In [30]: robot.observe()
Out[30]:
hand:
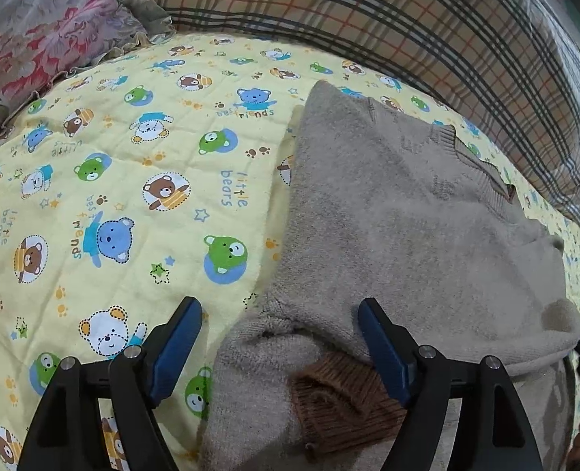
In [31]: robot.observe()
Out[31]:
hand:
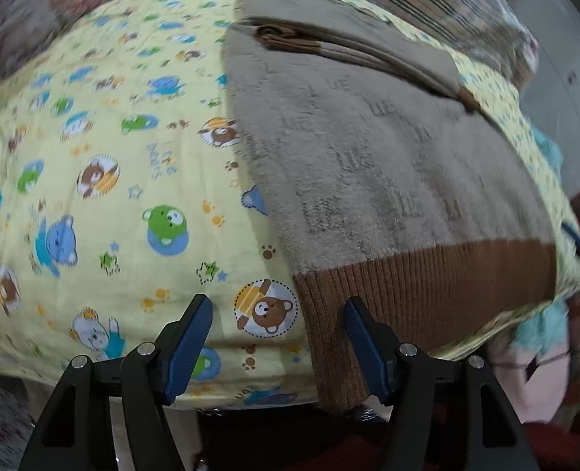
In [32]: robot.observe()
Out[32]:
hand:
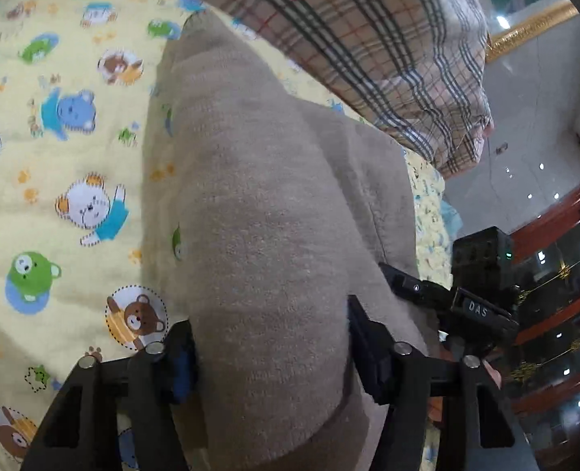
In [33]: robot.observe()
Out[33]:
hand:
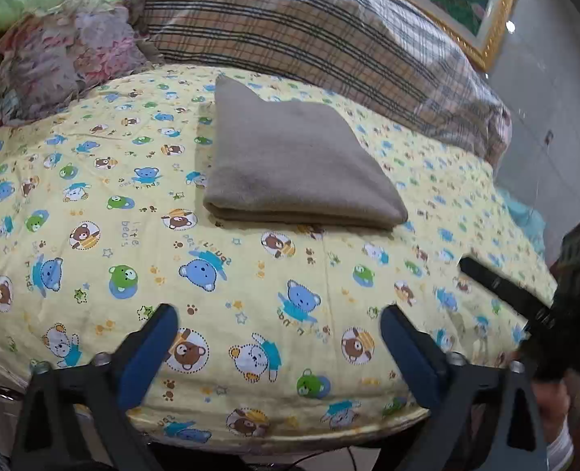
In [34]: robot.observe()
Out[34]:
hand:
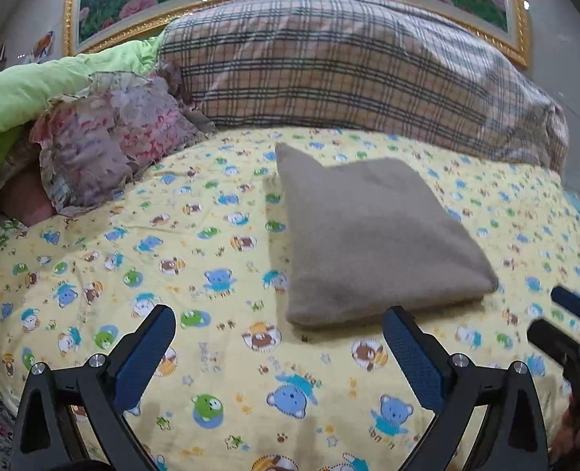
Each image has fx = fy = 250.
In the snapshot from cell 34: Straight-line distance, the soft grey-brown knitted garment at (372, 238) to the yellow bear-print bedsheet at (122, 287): 10.2in.
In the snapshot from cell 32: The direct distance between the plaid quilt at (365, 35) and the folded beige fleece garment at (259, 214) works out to 10.0in.
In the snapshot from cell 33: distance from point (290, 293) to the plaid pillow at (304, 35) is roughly 24.3in
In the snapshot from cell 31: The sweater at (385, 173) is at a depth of 6.2in.
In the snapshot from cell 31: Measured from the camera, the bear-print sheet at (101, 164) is 4.5in away.
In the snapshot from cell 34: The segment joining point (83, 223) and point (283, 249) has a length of 12.8in.
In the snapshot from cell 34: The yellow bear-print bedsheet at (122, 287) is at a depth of 8.7in.
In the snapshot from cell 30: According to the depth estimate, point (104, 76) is 6.4in from the camera.
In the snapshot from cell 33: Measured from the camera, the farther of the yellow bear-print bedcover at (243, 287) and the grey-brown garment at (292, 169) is the grey-brown garment.
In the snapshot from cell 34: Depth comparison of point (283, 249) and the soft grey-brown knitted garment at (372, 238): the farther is point (283, 249).
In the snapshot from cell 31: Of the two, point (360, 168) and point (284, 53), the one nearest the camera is point (360, 168).
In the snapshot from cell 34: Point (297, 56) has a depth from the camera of 18.7in.
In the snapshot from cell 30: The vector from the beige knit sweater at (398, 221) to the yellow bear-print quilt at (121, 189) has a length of 6.5in.
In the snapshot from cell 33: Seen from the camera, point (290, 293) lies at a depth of 7.5in.
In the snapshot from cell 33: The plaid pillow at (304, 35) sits 19.0in from the camera.
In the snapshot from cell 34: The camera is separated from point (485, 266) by 8.5in.
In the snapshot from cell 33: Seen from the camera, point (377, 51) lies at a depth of 20.1in.
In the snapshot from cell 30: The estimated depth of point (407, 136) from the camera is 7.5in.
